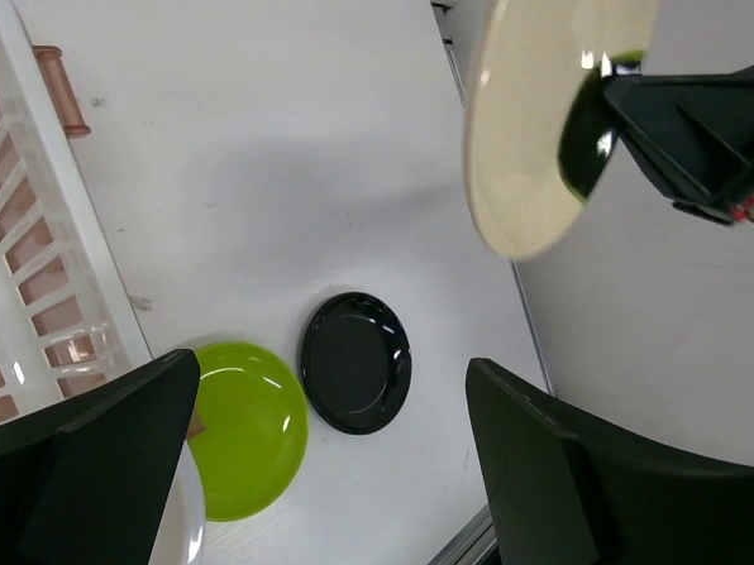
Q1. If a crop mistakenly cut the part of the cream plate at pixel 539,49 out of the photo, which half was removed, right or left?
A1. Right

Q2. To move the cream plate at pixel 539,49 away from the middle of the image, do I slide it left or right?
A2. Right

